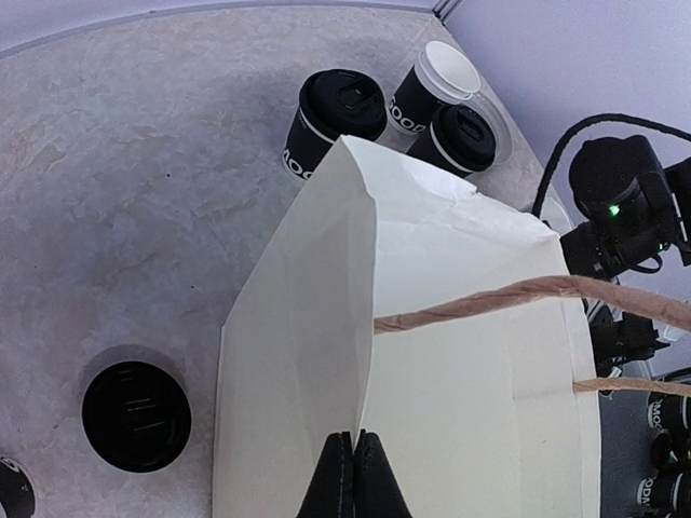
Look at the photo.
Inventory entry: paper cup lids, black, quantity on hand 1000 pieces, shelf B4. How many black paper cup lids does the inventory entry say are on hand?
The entry lists 1000 pieces on hand.

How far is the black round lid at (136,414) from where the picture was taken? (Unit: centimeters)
25.6 cm

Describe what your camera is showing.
An open white paper bag with twisted brown handles stands on a stone-patterned table, with black cups around it and a black robotic device with a green light on the right.

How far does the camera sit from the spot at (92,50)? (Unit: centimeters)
35.7 cm

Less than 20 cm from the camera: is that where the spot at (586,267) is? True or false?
false

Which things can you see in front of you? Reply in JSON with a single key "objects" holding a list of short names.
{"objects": ["white paper bag with twisted brown handles", "black paper cups", "black lids", "stone-patterned tabletop", "black device with a green light", "black cable", "gripper fingers"]}

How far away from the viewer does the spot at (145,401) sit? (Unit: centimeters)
26.3 cm

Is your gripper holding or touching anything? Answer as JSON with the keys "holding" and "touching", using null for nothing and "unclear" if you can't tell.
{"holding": null, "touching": "unclear"}

